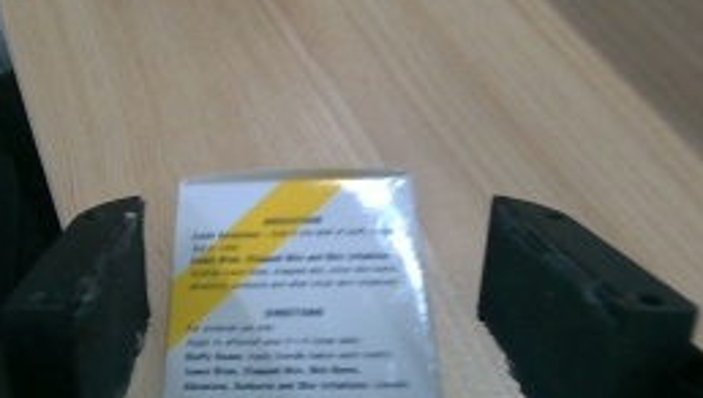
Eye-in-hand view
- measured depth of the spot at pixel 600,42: 7.8 inches
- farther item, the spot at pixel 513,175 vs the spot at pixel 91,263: the spot at pixel 513,175
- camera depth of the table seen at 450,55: 7.6 inches
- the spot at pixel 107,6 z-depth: 7.8 inches
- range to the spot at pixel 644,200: 6.7 inches
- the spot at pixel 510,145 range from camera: 7.0 inches
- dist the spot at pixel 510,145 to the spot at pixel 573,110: 0.9 inches
